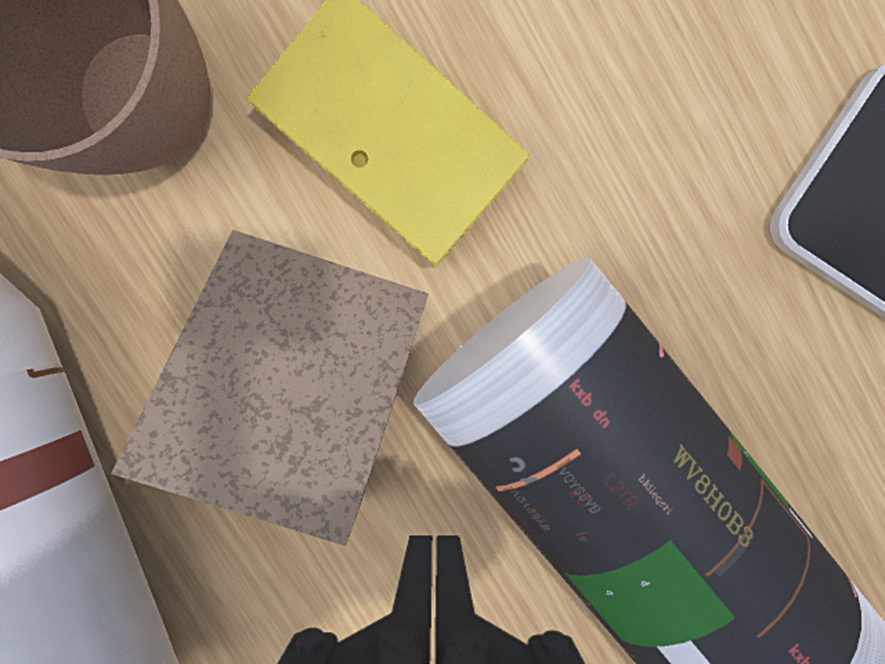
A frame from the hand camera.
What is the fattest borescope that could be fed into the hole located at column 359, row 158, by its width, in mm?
5 millimeters

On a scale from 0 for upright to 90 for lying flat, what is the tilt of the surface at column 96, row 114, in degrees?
90 deg

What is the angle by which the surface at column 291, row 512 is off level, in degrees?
26 deg

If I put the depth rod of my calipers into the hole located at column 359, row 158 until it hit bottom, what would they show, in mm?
5 millimeters

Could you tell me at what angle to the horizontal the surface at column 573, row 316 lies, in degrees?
27 deg

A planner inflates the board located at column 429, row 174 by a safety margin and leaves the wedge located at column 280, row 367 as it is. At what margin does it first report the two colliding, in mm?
9 millimeters

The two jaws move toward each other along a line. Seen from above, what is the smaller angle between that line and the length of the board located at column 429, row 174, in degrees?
40 deg

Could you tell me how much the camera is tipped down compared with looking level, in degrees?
85 deg

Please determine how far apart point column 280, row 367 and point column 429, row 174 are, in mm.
77 millimeters

